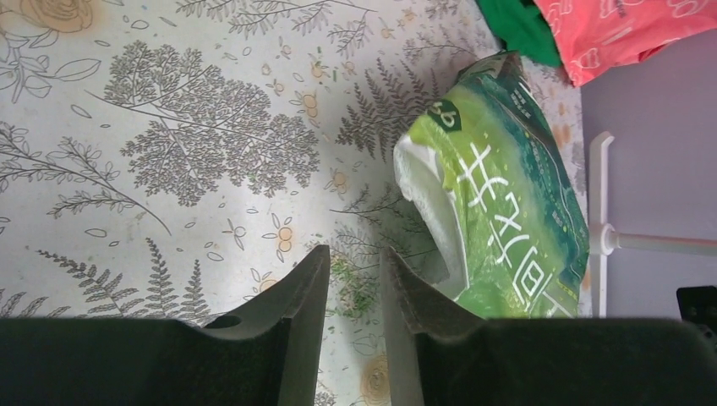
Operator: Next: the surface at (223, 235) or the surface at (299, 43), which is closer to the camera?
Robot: The surface at (223, 235)
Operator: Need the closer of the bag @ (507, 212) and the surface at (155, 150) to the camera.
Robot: The surface at (155, 150)
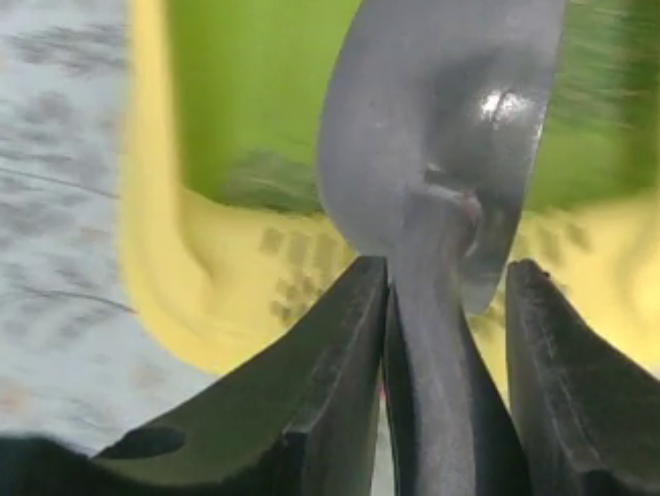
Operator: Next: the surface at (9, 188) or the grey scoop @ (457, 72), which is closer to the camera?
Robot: The grey scoop @ (457, 72)
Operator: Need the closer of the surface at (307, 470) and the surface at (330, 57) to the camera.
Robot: The surface at (307, 470)
